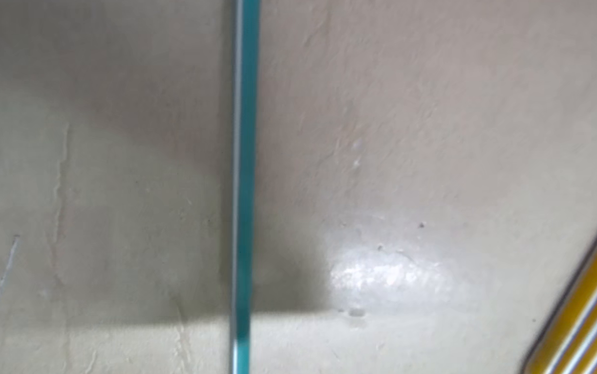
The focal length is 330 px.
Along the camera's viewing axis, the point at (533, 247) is 4.6 inches out.
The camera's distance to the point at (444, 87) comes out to 4.0 inches.
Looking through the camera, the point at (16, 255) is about 3.9 inches away.
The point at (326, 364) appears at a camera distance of 4.7 inches.
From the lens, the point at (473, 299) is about 4.7 inches away.
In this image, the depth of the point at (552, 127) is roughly 4.2 inches.
